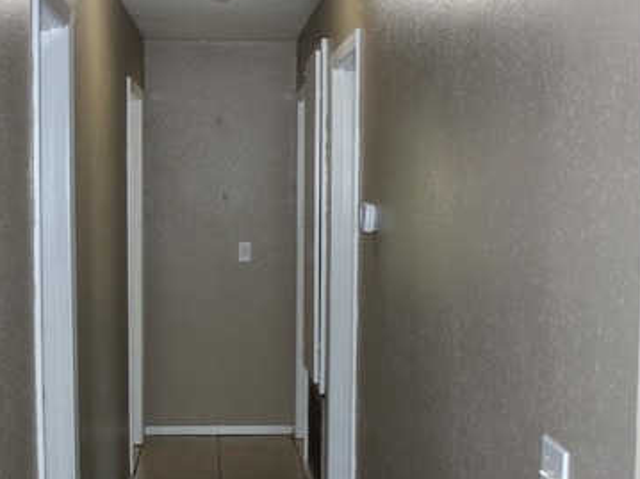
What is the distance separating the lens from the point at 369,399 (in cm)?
330

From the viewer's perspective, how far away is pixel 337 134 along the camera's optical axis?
435 centimetres

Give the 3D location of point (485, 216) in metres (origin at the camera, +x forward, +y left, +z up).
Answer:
(1.95, -0.30, 0.04)

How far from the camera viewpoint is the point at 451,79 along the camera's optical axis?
7.36 ft

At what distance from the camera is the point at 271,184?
6258 millimetres

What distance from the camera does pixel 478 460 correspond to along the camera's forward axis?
198 centimetres

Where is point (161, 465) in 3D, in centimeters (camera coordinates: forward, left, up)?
(563, 87, -124)

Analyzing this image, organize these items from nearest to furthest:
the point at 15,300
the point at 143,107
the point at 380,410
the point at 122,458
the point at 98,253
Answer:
the point at 15,300
the point at 380,410
the point at 98,253
the point at 122,458
the point at 143,107

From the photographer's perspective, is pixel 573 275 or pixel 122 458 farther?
pixel 122 458

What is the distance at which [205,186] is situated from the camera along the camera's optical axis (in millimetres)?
6210

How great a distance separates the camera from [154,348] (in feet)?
20.5

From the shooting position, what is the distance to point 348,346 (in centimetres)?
438

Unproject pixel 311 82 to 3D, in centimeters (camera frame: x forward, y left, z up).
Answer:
(509, 5, 76)

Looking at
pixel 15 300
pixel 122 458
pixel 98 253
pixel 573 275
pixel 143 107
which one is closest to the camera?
pixel 573 275

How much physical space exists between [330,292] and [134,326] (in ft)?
5.04

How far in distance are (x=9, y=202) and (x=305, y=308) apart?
11.1 ft

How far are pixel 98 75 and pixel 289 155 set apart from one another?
97.9 inches

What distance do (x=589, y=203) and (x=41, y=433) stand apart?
1596mm

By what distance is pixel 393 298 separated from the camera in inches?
115

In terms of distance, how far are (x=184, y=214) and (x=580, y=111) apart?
192 inches

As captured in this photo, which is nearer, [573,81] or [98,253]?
[573,81]

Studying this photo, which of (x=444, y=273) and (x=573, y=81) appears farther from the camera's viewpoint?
(x=444, y=273)

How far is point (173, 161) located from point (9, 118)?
4.02 meters
